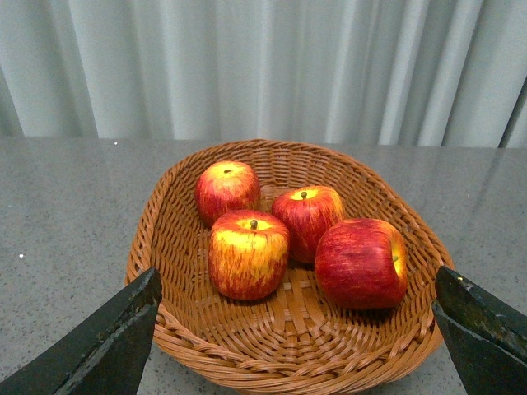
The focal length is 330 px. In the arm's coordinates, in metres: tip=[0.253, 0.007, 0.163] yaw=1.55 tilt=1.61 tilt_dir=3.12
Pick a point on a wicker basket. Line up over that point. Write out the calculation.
Wicker basket: pixel (169, 206)
Where the gripper would land: below the image
Error right in the image ≈ -0.100 m
Error up in the image ≈ 0.209 m
Image right, in the arm's axes = (cos(yaw), sin(yaw)) = (cos(1.55), sin(1.55)) = (0.021, 1.000)
Image up, in the arm's axes = (-sin(yaw), cos(yaw)) = (-1.000, 0.021)
Move = error right * image right + error up * image up = -0.100 * (0.021, 1.000) + 0.209 * (-1.000, 0.021) = (-0.211, -0.096) m
Goal = tip + move = (0.253, 0.007) + (-0.211, -0.096) = (0.042, -0.089) m
Distance to move = sqrt((-0.211)^2 + (-0.096)^2) = 0.232 m
Lined up already (within 0.02 m)? 0.232 >= 0.02, so no
